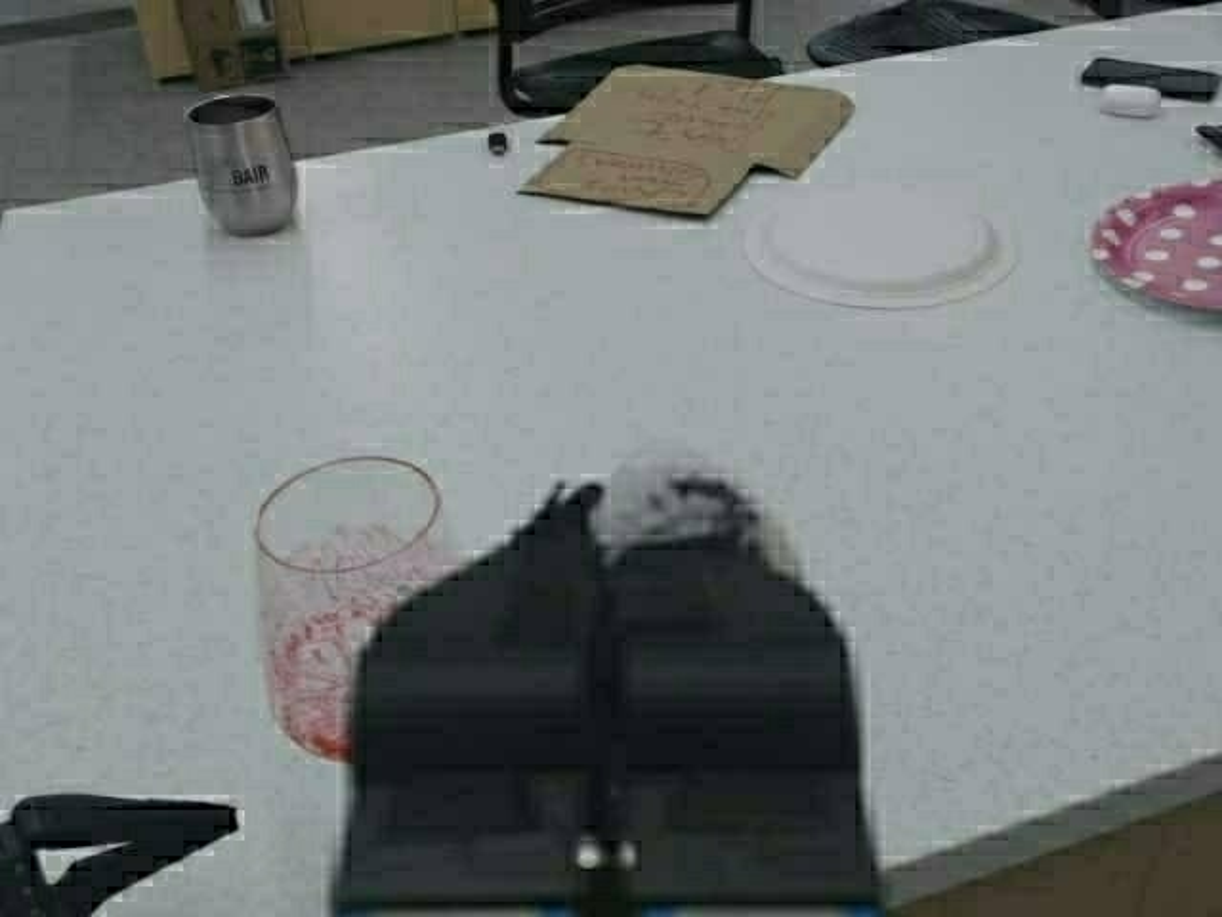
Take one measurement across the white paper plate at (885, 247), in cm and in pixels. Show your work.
Actual size ≈ 20.9 cm
Opposite edges: (747, 247), (1012, 247)
Apparent size = 1012 − 747 = 265 px
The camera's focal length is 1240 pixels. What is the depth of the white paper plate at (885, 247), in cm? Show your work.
Depth = focal length × actual size / apparent size = 1240 × 20.9 / 265 = 97.8 cm
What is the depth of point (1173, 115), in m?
1.18
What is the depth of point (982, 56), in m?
1.34
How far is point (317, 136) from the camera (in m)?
3.42
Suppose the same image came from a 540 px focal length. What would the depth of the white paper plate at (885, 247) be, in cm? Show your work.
Depth = focal length × actual size / apparent size = 540 × 20.9 / 265 = 42.6 cm
